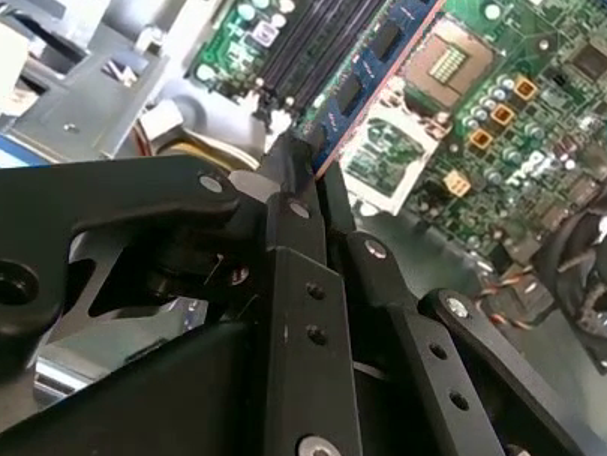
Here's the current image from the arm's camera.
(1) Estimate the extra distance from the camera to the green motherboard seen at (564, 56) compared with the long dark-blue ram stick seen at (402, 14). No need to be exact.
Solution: It's 0.19 m farther away.
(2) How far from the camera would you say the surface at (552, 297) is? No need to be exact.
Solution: 0.32 m or so.
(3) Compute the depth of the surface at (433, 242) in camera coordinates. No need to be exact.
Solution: I'd say 0.40 m.
